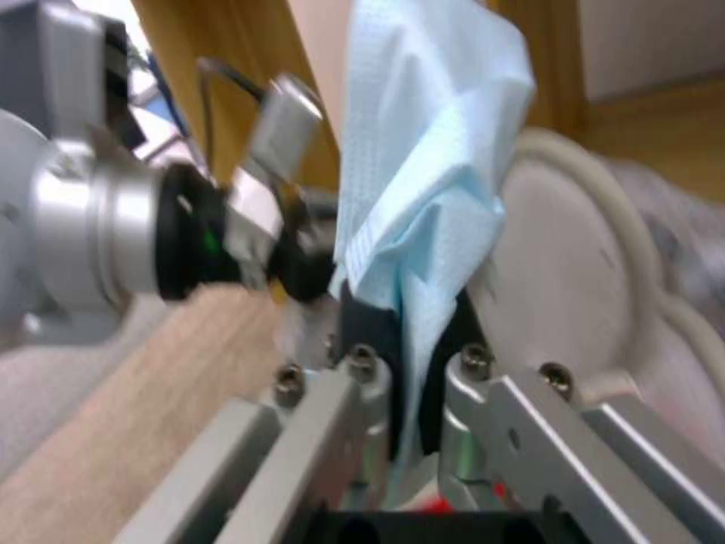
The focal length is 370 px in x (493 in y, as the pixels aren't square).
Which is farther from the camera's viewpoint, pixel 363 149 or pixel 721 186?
pixel 721 186

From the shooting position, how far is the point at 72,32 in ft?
0.562

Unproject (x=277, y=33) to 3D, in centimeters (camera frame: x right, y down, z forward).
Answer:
(-22.0, -46.4, 94.0)

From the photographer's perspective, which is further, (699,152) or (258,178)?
(699,152)

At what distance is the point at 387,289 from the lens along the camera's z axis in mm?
112

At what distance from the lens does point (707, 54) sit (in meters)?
0.737

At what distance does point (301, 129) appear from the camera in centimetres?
20.6

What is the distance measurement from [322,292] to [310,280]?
10 mm

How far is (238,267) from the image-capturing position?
0.209 metres

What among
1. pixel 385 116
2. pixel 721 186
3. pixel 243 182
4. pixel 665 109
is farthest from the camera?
pixel 665 109

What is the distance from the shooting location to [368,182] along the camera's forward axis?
0.388 ft

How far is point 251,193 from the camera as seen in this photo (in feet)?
0.652

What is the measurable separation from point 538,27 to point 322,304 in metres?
0.549

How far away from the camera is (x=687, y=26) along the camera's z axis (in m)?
0.735

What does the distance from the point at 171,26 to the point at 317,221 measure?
0.773 metres

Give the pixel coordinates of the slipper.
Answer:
(574, 279)

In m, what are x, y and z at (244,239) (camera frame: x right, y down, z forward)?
(-0.065, -0.014, 0.201)

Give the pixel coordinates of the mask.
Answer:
(422, 174)

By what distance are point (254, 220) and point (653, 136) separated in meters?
0.705
